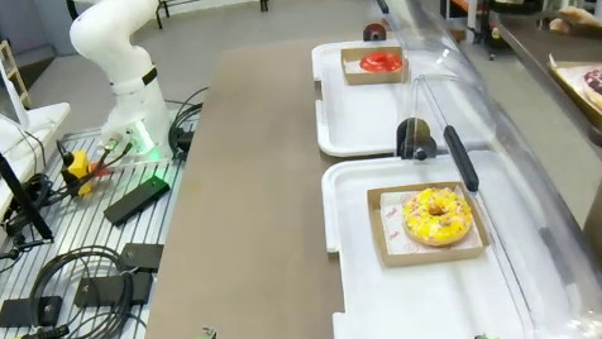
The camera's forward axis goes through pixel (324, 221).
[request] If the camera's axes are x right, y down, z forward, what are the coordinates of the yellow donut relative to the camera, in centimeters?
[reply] (15.5, -1.1, 61.4)
